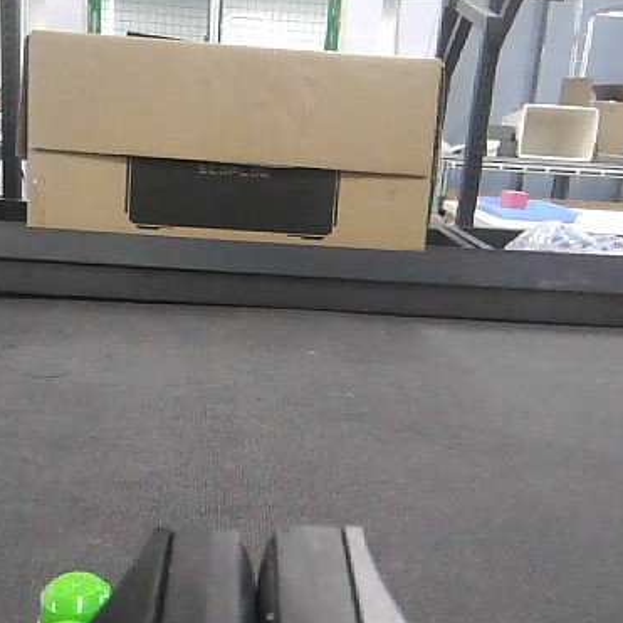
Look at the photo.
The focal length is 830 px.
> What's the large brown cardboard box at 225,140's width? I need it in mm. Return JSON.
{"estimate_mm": 209}
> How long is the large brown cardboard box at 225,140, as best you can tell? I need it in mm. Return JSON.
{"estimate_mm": 452}
